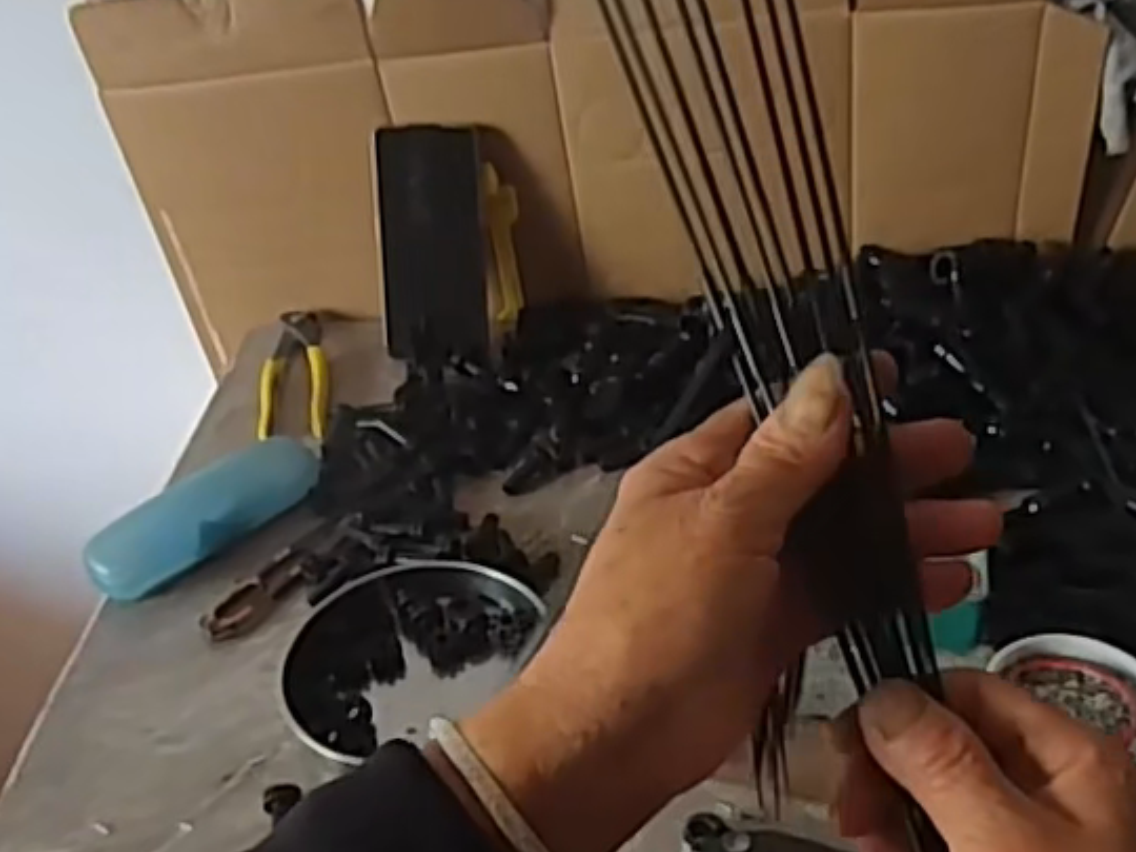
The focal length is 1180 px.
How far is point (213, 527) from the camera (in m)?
0.696
